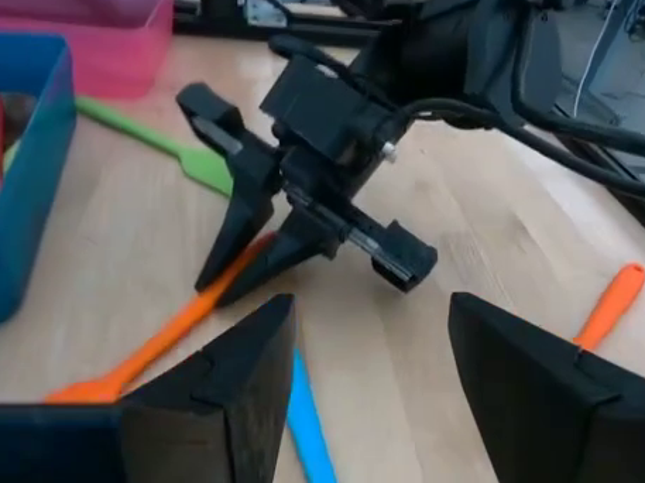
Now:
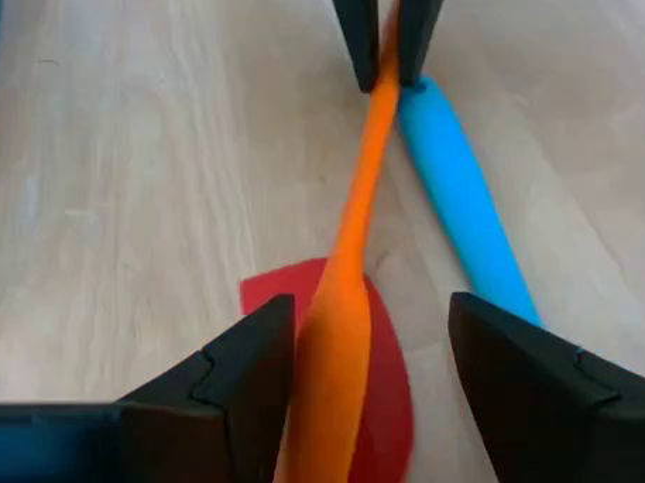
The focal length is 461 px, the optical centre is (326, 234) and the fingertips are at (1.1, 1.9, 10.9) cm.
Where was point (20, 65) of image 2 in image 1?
[64, 236]
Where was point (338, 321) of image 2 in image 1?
out of view
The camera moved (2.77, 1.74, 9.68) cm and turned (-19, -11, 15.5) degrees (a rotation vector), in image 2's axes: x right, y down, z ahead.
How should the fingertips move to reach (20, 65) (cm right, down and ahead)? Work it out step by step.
Same point in image 1: (64, 236)
Lens distortion: small
With the camera's turn undone = (64, 236) rotated by (19, 11, -15.5) degrees = (154, 142)
Parallax in x = 154 - 20 = 134 px
Pixels from centre = 154 - 326 = -172 px
Depth = (focal length × move right - pixels from centre × move ahead) / parallax = (461 × 2.77 - (-172) × 9.68) / 134 = (1276.97 - (-1664.96)) / 134 = 2941.93 / 134 = 22.0 cm
Right of the camera ≈ -14.8 cm
Down from the camera ≈ -8.1 cm
Offset = (right, down, depth) - fingertips = (-14.8, -8.1, 22.0) - (1.1, 1.9, 10.9) = (-15.9, -10.0, 11.1) cm
Between the fingers? no
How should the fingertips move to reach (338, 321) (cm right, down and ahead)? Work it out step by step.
Same point in image 1: out of view, so can't triangulate
Depth by eye ≈ 10.4 cm
Right of the camera = (x - centre x) × depth / focal length = (338 - 326) × 10.4 / 461 = 0.3 cm
Down from the camera = (y - centre y) × depth / focal length = (321 - 234) × 10.4 / 461 = 2.0 cm
Offset = (right, down, depth) - fingertips = (0.3, 2.0, 10.4) - (1.1, 1.9, 10.9) = (-0.8, 0.1, -0.5) cm
Between the fingers? yes
